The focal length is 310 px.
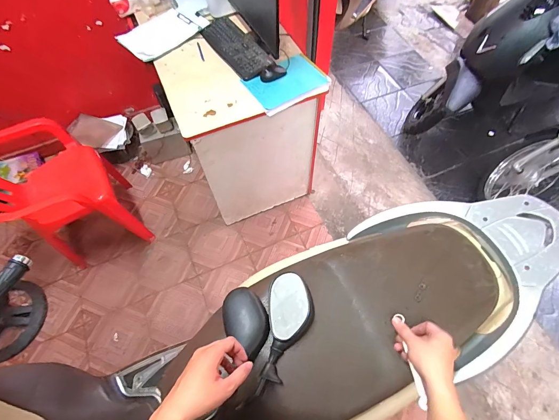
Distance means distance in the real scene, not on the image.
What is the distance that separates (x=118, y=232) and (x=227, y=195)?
27.29 inches

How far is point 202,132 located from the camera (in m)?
1.097

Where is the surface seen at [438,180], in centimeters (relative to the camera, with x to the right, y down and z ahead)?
(99.3, -18.6, 191.7)

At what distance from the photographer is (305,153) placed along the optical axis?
1433mm

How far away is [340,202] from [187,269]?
3.028 feet

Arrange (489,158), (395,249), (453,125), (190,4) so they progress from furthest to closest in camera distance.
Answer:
(453,125) > (489,158) > (190,4) > (395,249)

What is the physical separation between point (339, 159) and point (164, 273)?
120.1cm

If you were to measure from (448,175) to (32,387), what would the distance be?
82.74 inches

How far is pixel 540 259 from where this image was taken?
1.981 feet

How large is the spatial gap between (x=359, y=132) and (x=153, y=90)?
129.8cm

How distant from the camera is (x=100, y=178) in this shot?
1.422 metres

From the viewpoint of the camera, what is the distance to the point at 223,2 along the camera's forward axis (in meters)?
1.318

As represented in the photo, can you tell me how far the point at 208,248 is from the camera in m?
1.621

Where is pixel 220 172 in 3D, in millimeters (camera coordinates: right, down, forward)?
(-250, -160, 1302)

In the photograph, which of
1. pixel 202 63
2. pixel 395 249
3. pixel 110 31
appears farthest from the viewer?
pixel 110 31

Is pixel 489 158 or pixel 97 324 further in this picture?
pixel 489 158

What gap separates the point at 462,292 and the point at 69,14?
6.286 ft

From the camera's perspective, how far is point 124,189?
176.2cm

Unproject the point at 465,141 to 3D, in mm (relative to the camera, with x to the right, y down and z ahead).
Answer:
(1285, -471, 2132)

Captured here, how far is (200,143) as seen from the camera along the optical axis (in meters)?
1.146

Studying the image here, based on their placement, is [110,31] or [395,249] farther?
[110,31]

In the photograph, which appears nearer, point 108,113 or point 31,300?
point 31,300

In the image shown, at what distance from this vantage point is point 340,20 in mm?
2293
